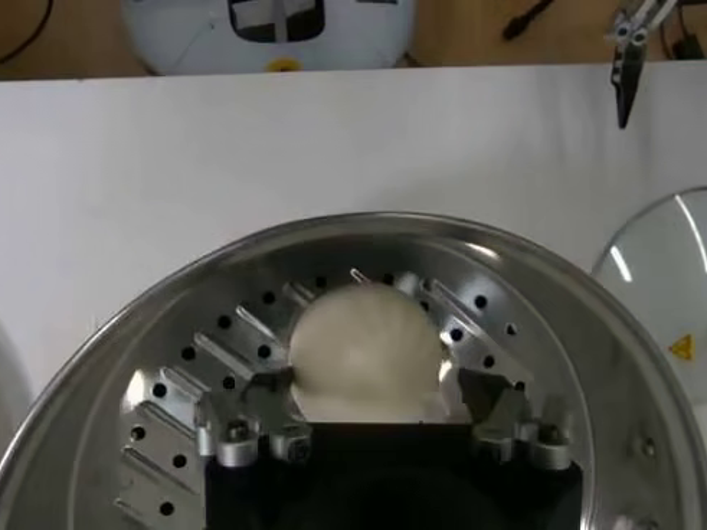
**From the camera's point of view, how much farther is the point at (84, 287) than the point at (72, 475), in inches? Round it.**
6

**Which is farther away in this picture, the point at (637, 342) or the point at (257, 265)?**
point at (257, 265)

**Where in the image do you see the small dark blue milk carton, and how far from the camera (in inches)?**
no small dark blue milk carton in this image

